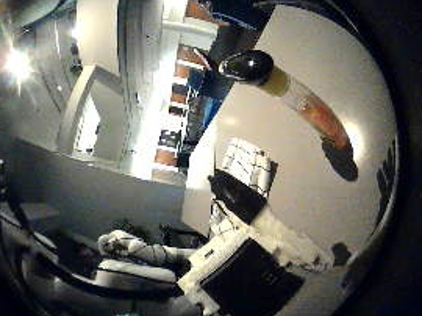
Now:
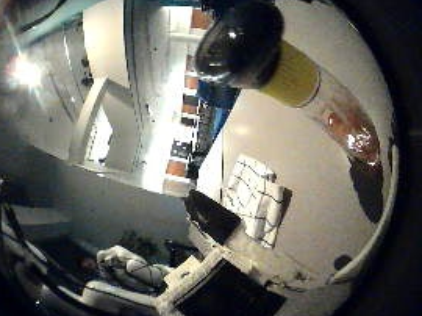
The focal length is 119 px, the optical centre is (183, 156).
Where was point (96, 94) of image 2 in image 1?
[84, 82]
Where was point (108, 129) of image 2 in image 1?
[96, 117]
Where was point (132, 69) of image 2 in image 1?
[122, 57]
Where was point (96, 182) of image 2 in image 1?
[84, 172]
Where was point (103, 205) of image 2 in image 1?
[94, 195]
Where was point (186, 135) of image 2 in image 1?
[175, 124]
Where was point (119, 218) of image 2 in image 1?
[110, 207]
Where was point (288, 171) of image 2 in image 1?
[273, 148]
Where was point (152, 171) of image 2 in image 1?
[141, 159]
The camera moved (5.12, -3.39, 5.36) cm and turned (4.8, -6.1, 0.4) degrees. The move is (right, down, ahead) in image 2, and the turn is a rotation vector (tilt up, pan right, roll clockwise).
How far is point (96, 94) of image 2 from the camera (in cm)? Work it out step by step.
In image 1: (84, 82)
Lens distortion: too large to triangulate
Depth by eye ≈ 279.9 cm
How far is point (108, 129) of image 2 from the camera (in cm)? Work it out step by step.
In image 1: (96, 117)
Lens distortion: too large to triangulate
Depth by eye ≈ 426.9 cm
